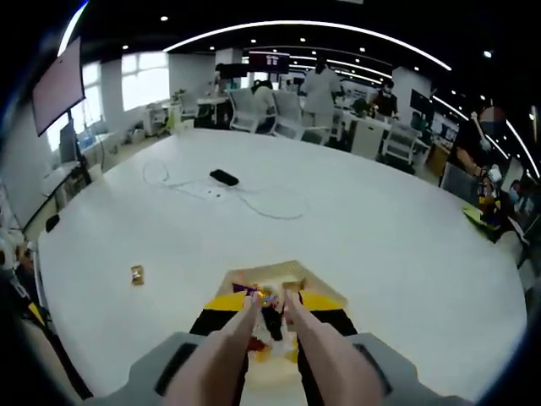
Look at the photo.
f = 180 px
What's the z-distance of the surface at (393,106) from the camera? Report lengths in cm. Around 258 cm
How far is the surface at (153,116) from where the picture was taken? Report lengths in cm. Around 334 cm
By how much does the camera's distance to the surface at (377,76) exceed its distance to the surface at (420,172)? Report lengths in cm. Around 95 cm
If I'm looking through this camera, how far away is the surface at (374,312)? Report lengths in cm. Around 24 cm
